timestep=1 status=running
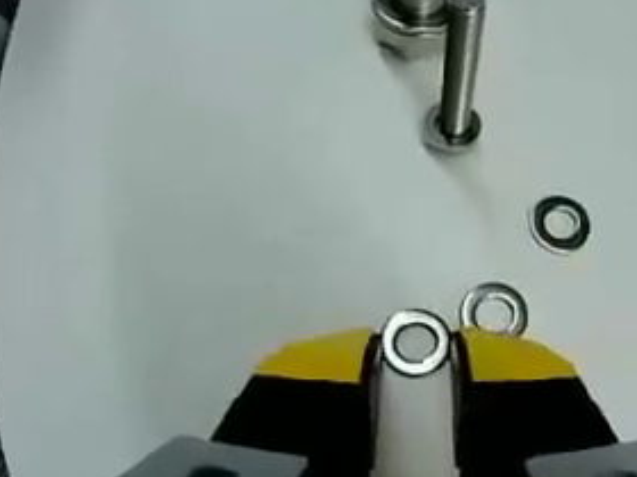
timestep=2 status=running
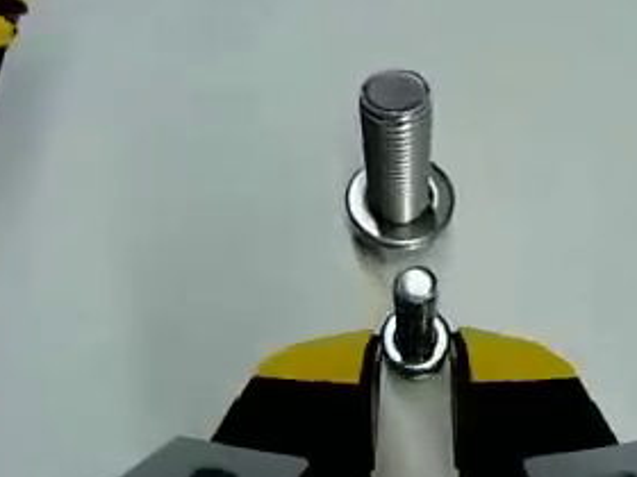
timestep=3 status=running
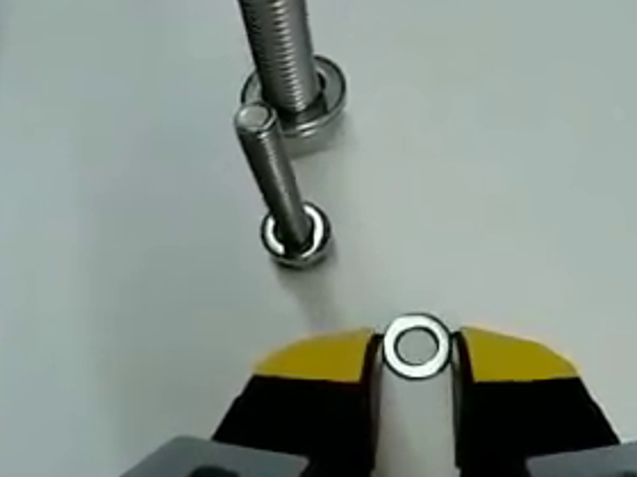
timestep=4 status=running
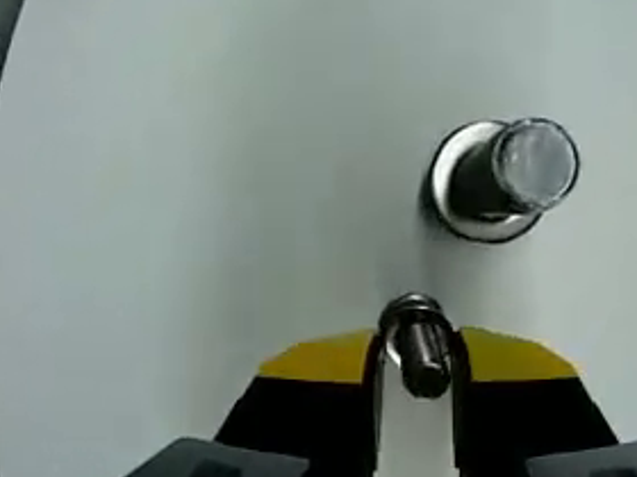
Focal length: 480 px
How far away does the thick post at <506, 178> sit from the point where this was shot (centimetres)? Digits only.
8.2
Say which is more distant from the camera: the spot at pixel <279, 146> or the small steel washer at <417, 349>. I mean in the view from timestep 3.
small steel washer at <417, 349>
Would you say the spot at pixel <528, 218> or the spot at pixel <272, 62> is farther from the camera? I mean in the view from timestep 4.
spot at pixel <272, 62>
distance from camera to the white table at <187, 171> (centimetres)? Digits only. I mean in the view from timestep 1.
16.5
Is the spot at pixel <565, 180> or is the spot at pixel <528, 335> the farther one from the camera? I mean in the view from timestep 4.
spot at pixel <528, 335>
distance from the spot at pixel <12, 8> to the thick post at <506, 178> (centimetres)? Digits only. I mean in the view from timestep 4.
23.1
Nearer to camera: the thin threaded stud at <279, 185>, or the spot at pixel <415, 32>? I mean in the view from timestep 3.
thin threaded stud at <279, 185>
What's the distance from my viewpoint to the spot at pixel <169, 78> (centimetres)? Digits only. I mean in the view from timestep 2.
23.3
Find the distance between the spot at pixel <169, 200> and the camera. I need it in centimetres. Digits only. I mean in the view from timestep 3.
16.2
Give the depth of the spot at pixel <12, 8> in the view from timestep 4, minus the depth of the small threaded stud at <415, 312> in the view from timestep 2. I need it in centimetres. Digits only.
7.9
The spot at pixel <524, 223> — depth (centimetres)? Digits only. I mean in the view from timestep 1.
13.6
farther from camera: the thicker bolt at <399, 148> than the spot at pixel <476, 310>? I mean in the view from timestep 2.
No.
